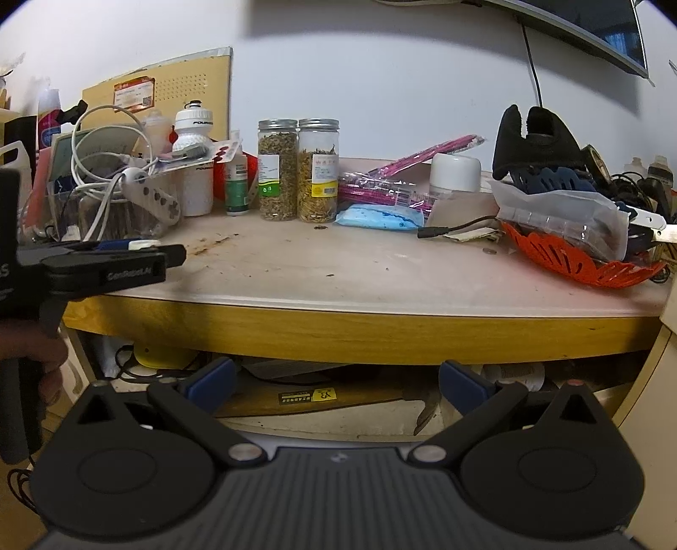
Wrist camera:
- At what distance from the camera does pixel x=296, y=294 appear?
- About 24.0 centimetres.
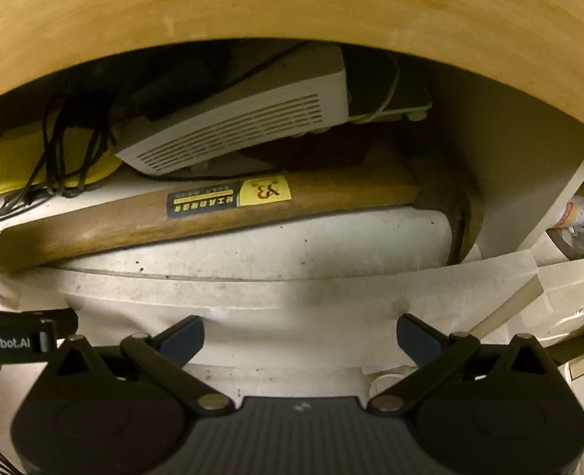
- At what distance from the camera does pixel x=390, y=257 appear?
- About 16.1 centimetres.
